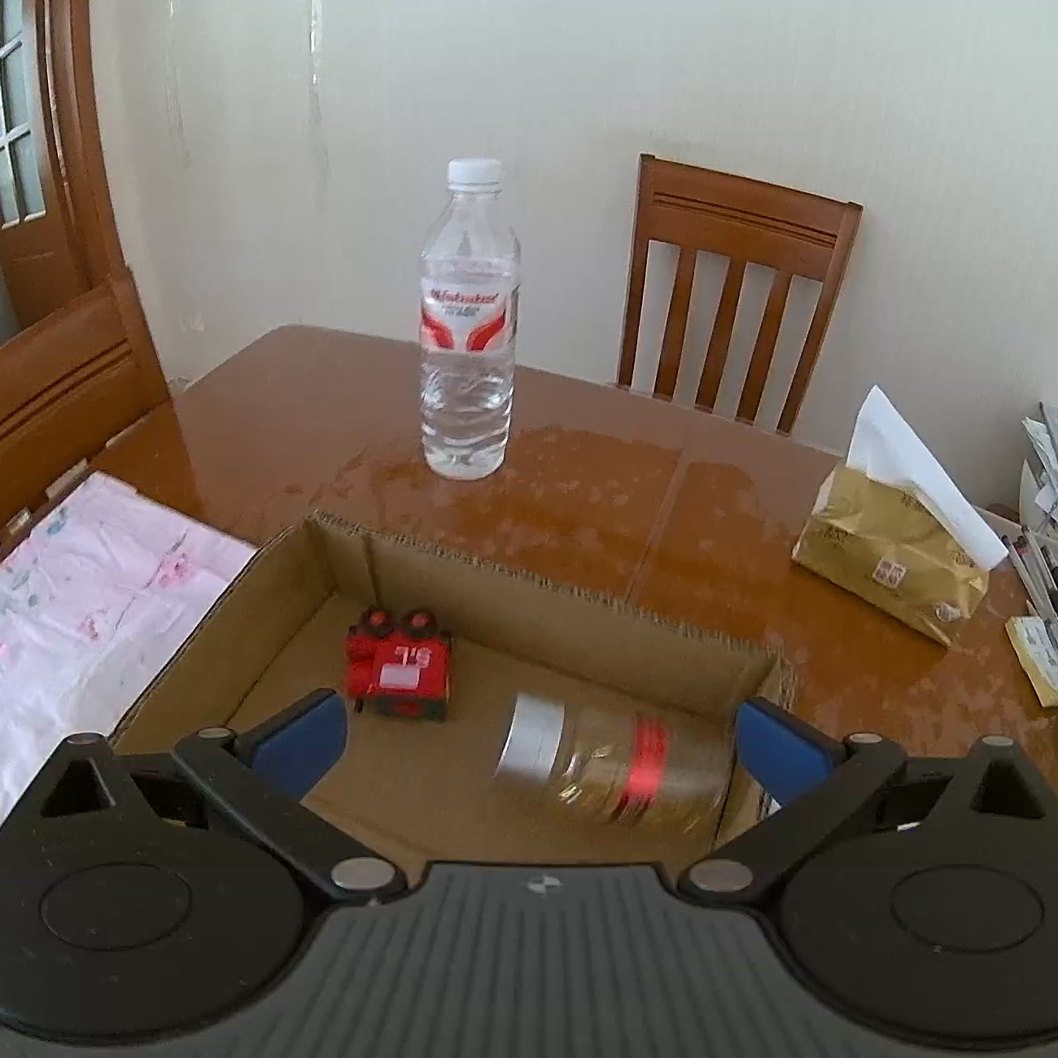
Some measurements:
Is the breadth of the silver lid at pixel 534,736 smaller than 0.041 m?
Yes.
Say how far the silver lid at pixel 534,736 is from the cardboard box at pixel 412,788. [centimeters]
6.8 cm.
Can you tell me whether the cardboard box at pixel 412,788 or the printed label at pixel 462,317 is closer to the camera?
The cardboard box.
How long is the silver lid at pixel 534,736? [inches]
1.4 in.
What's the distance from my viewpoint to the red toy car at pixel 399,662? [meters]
0.274 m.
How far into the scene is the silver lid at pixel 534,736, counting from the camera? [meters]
0.242 m.
